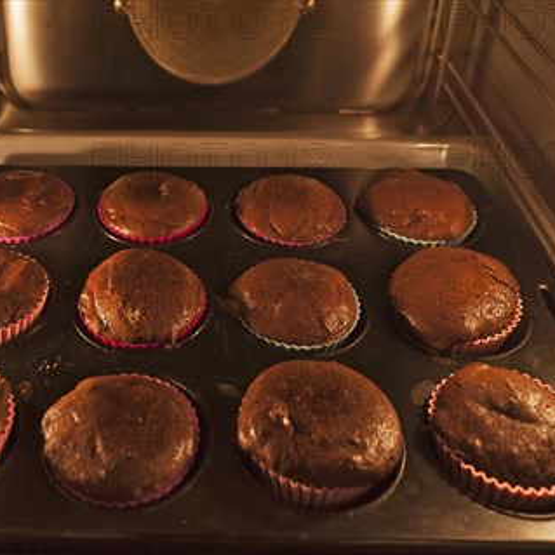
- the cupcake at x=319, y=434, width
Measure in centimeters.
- Approximately 7.2 cm.
